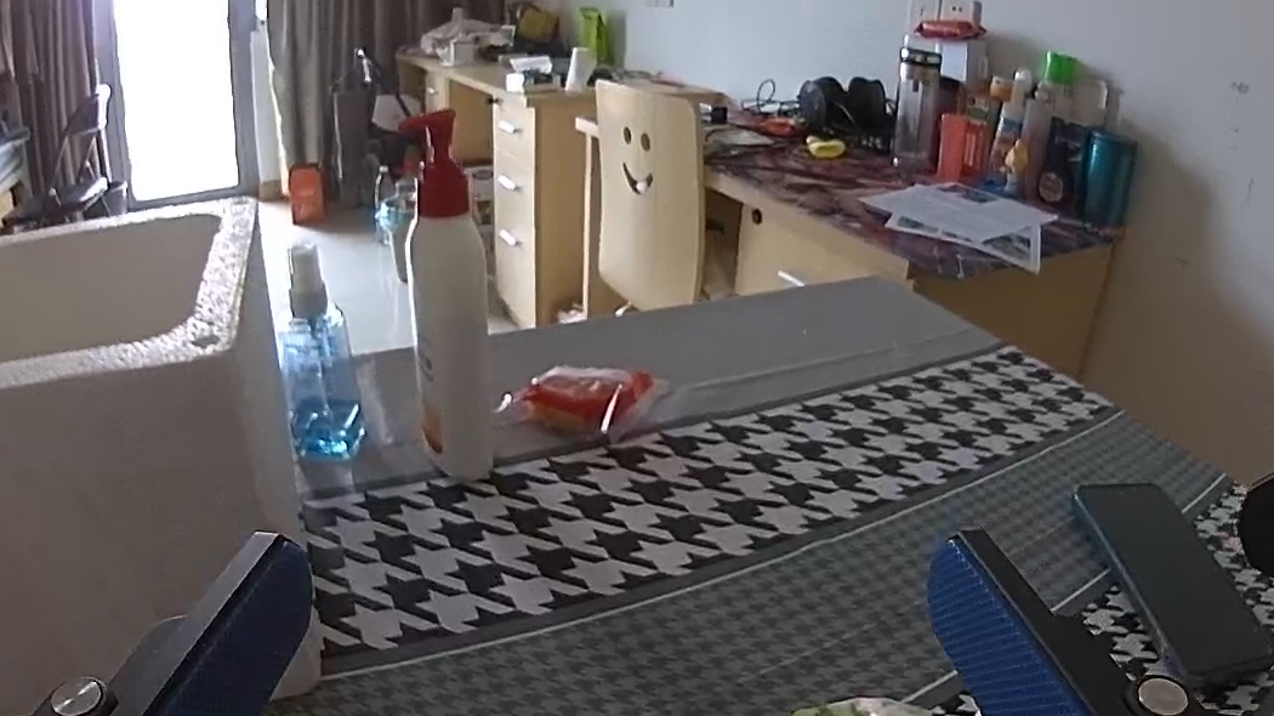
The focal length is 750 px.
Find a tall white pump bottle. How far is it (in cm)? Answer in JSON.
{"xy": [449, 311], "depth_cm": 35.5}
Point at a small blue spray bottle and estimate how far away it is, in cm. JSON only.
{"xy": [322, 374], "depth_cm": 38.3}
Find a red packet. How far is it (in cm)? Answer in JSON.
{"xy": [583, 398], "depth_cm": 43.8}
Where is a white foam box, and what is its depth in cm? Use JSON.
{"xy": [67, 447], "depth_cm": 17.5}
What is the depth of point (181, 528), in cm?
20.2
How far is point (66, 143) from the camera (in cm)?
230.0
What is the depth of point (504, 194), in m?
2.080
